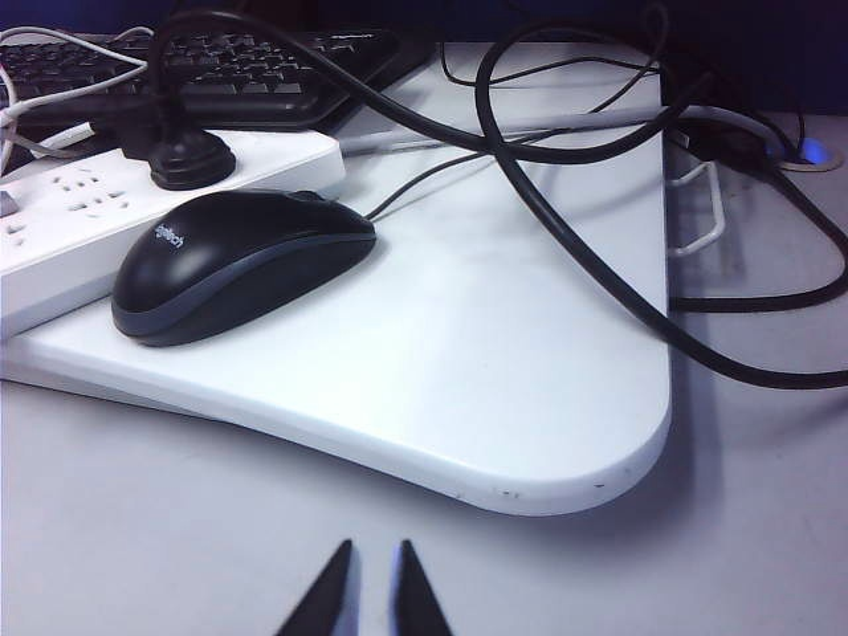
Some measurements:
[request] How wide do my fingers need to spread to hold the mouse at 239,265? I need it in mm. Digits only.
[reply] 56
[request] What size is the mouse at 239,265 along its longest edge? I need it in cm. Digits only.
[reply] 10.0
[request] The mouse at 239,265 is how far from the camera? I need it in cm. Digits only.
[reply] 22.7
